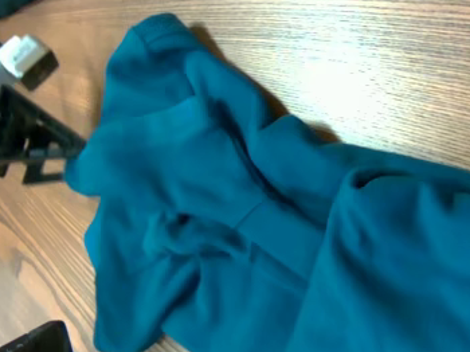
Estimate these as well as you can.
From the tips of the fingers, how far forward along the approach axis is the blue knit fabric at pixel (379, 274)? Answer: 107 mm more.
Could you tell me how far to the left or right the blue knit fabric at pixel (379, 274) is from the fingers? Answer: About 44 mm right, I think.
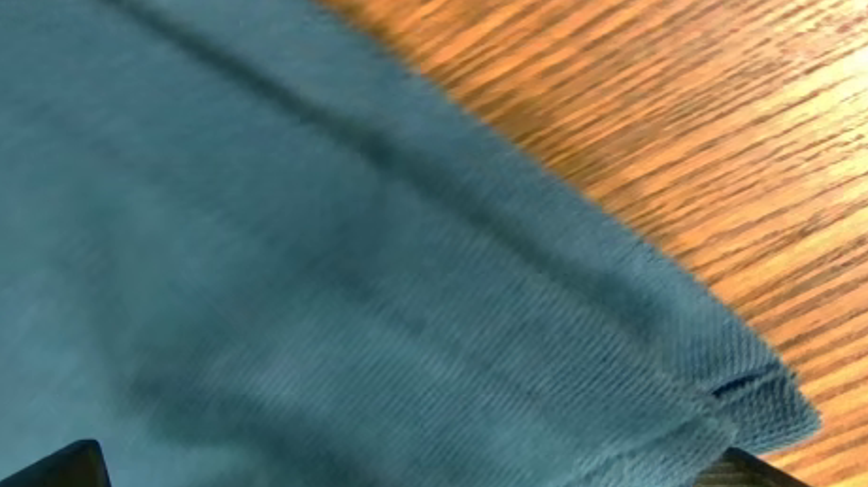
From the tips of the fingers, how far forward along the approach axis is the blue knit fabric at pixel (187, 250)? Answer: 9 mm more.
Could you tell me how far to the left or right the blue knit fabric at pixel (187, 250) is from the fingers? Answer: About 33 mm left, I think.
